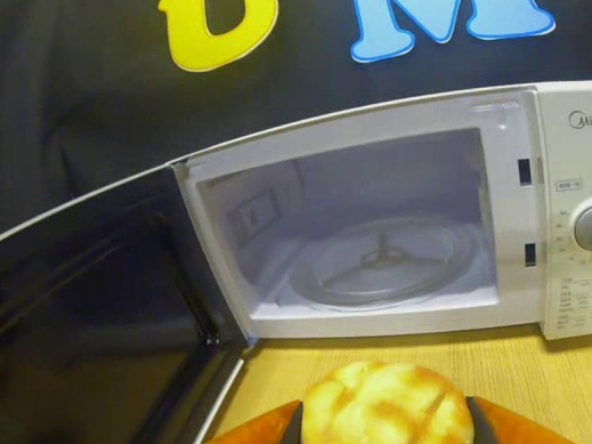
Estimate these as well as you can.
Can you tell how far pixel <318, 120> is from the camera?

about 24.6 cm

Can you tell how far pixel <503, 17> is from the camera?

about 44.5 cm

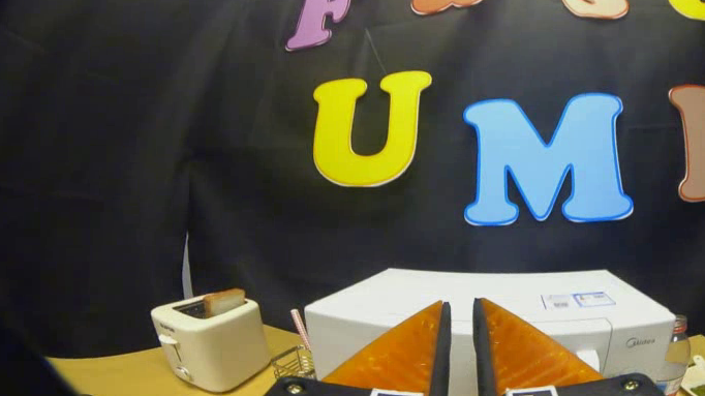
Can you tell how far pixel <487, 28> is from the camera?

about 67.0 cm

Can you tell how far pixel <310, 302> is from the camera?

about 82.1 cm

